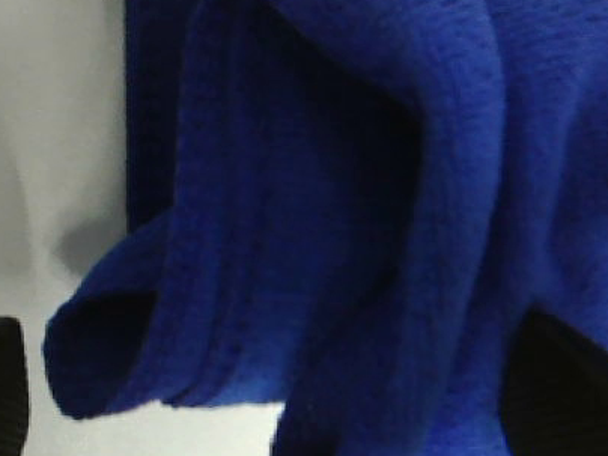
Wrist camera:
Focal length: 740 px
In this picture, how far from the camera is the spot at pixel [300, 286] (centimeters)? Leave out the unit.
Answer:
11.0
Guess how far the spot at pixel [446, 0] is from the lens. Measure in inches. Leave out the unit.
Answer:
3.8
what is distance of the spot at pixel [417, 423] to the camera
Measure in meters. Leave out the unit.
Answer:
0.102
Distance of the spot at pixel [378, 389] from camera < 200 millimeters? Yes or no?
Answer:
Yes
